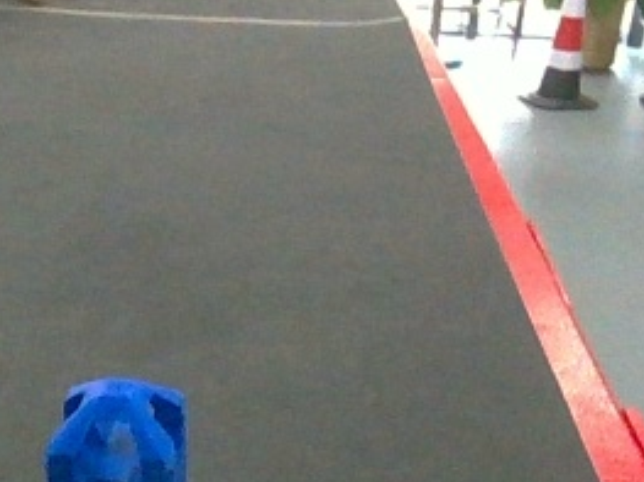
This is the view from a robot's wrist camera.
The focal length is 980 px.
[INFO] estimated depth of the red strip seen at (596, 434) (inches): 20
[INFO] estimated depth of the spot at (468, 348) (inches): 23
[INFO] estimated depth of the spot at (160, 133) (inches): 37
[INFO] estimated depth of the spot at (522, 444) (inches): 19
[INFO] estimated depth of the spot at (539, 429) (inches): 20
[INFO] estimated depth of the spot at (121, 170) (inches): 33
